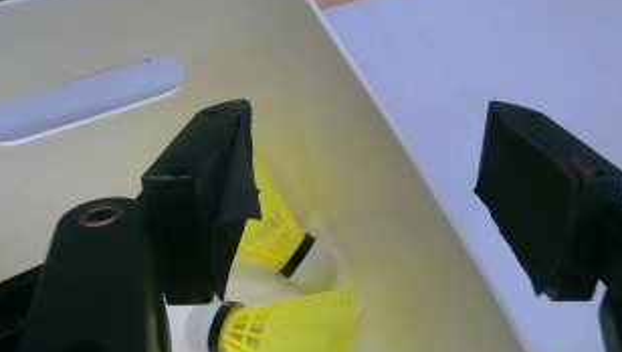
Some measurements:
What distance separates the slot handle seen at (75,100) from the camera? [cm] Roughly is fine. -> 31
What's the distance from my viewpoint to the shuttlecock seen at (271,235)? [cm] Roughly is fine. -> 23
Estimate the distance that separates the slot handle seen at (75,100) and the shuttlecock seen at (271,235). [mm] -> 179
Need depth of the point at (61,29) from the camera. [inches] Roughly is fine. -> 6
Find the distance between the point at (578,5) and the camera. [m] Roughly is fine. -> 0.35
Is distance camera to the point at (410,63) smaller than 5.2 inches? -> No.
